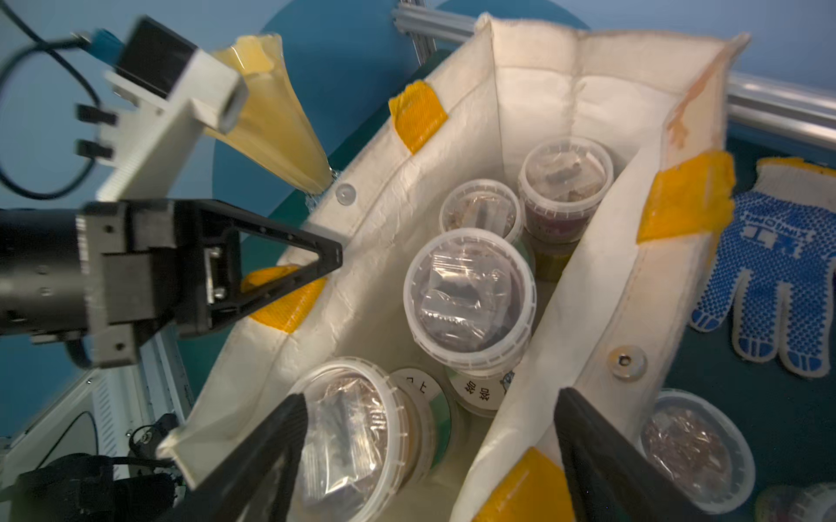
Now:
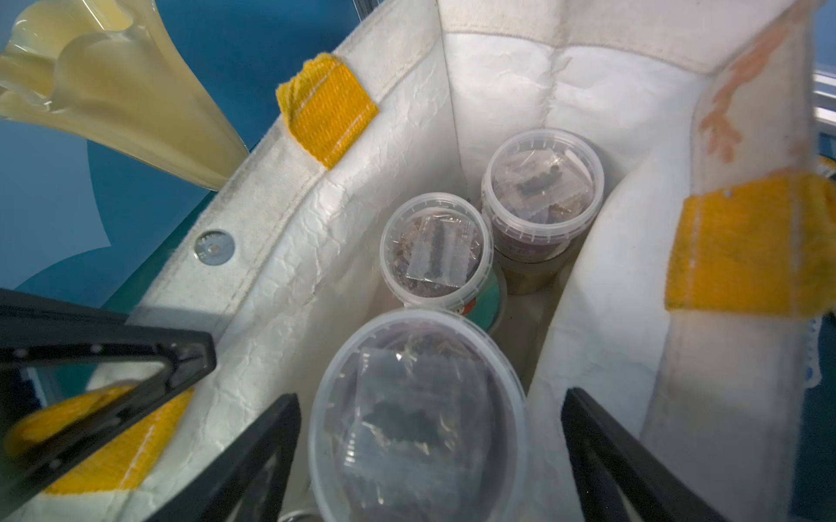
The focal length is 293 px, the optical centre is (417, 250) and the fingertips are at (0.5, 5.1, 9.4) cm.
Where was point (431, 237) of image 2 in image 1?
[477, 212]
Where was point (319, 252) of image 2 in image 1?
[400, 210]
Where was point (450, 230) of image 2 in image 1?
[491, 207]
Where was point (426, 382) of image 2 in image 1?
[473, 270]
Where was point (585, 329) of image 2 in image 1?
[585, 267]
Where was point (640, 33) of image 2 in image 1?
[631, 67]
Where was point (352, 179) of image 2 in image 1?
[426, 163]
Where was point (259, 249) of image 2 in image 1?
[368, 201]
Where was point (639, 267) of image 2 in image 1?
[623, 223]
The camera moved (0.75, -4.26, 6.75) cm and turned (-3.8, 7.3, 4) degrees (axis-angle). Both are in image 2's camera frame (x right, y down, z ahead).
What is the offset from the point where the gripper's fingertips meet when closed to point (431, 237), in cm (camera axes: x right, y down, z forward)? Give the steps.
Same point in image 1: (477, 212)
Lens distortion: small
Without the rotation = (477, 212) rotated by (3.8, -7.3, -4) degrees = (436, 190)
Shift in y = 190 - 237 = -47 px
Pixels from centre = 190 - 250 = -60 px
Depth = (focal length * move down - pixels from centre * move ahead) / shift = (293 * (-4.26) - (-60) * 6.75) / (-47) = (-1248.18 - (-405)) / (-47) = -843.18 / (-47) = 17.9 cm
Right of the camera = (x - centre x) * depth / focal length = (431 - 417) * 17.9 / 293 = 0.9 cm
Down from the camera = (y - centre y) * depth / focal length = (237 - 250) * 17.9 / 293 = -0.8 cm
Offset = (right, down, depth) - fingertips = (0.9, -0.8, 17.9) - (0.5, 5.1, 9.4) = (0.4, -5.9, 8.5) cm
Would closing now pinch that exact spot? no
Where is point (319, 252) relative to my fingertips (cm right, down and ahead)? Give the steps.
Same point in image 1: (400, 210)
Lens distortion: small
Without the rotation = (400, 210) rotated by (3.8, -7.3, -4) degrees = (358, 192)
Shift in y = 192 - 252 = -60 px
Pixels from centre = 192 - 250 = -58 px
Depth = (focal length * move down - pixels from centre * move ahead) / shift = (293 * (-4.26) - (-58) * 6.75) / (-60) = (-1248.18 - (-391.5)) / (-60) = -856.68 / (-60) = 14.3 cm
Right of the camera = (x - centre x) * depth / focal length = (319 - 417) * 14.3 / 293 = -4.8 cm
Down from the camera = (y - centre y) * depth / focal length = (252 - 250) * 14.3 / 293 = 0.1 cm
Offset = (right, down, depth) - fingertips = (-4.8, 0.1, 14.3) - (0.5, 5.1, 9.4) = (-5.3, -5.0, 4.9) cm
Would closing now pinch that exact spot? no
